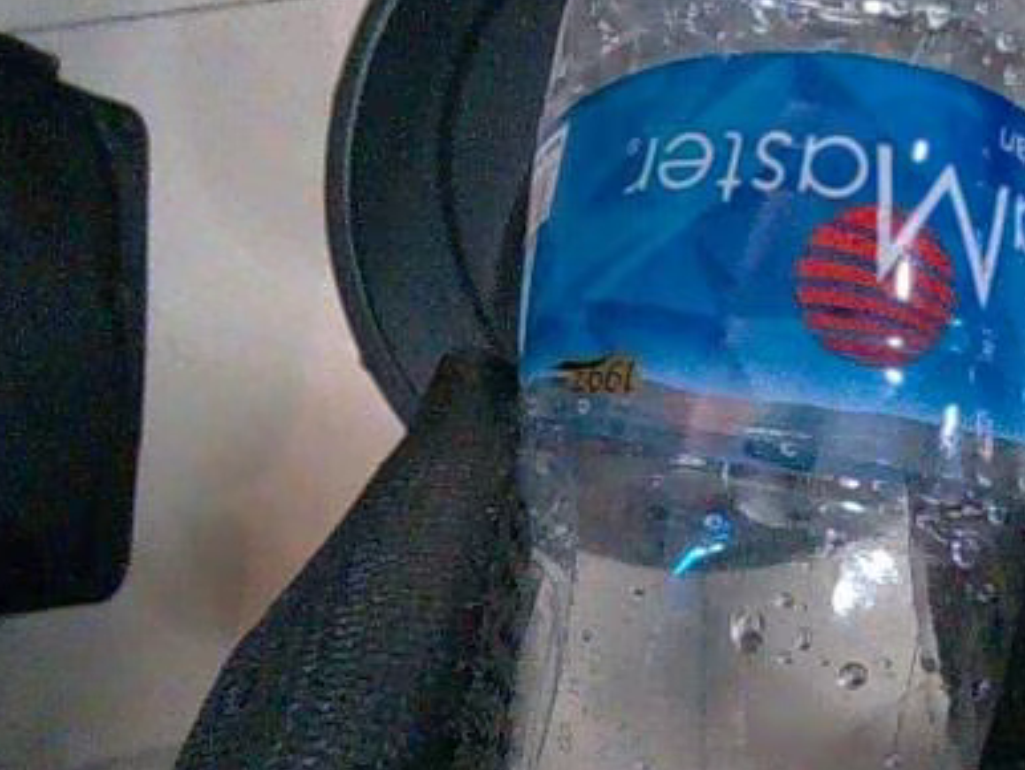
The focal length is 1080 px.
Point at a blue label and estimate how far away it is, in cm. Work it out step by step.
Position in the image: (774, 229)
Edge pixels: (776, 403), (819, 55)
Apparent span = sqrt((819 - 776)^2 + (403 - 55)^2) = 351 px
Real span: about 2.5 cm
Depth = focal length * real span / apparent span = 1080 * 2.5 / 351 = 7.7 cm
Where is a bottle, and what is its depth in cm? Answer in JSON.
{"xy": [813, 104], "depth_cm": 7.6}
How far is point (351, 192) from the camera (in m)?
0.342
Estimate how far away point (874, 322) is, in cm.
7.3
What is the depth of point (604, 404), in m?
0.075
